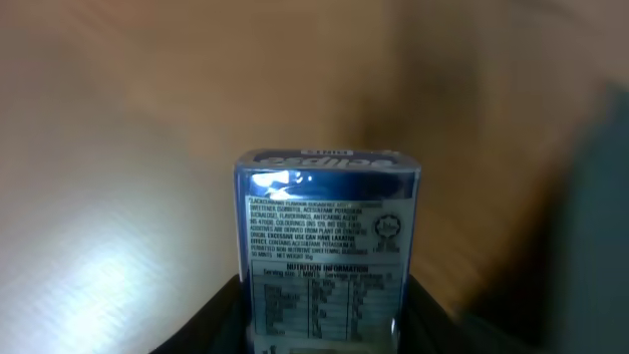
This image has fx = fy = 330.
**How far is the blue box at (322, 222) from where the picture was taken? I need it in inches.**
2.6in.

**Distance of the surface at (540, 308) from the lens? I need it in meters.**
0.267m.

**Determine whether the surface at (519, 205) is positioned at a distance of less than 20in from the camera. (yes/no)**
Yes.

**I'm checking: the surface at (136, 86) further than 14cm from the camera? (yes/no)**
Yes.

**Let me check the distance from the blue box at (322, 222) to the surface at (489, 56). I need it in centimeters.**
26.4cm.

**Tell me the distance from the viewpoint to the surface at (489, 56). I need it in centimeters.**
26.2cm.

